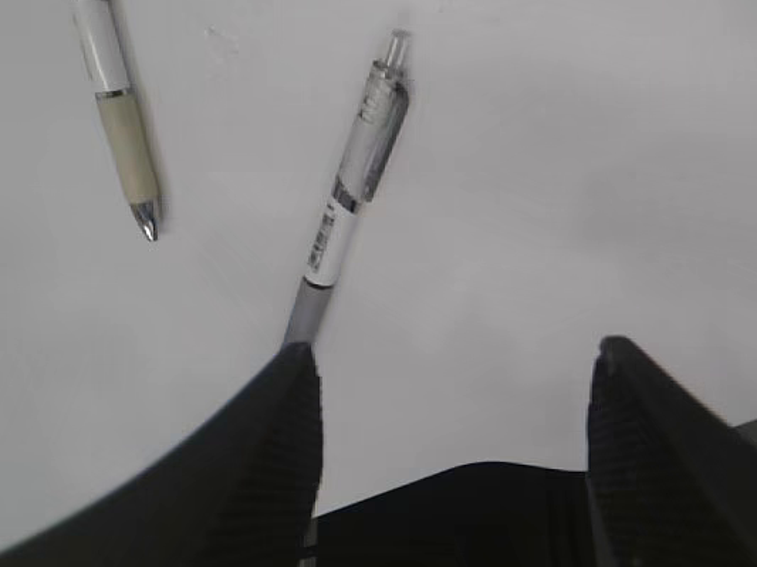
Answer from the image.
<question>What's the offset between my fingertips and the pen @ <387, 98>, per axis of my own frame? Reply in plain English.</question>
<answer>Along the gripper's own axes, the pen @ <387, 98> is offset from the fingertips by 1.9cm left, 1.2cm up and 12.9cm forward.</answer>
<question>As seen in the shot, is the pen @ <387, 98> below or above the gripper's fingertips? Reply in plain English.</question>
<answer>The pen @ <387, 98> appears above the gripper's fingertips in the shot.</answer>
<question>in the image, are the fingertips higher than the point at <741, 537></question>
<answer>Yes.</answer>
